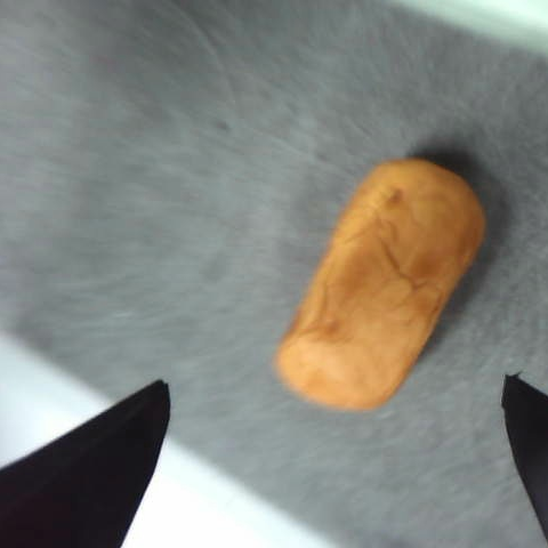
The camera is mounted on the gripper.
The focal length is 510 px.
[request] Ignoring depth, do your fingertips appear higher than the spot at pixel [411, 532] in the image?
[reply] yes
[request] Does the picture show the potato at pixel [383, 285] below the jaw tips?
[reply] no
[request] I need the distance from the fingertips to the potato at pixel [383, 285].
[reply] 4.8 centimeters
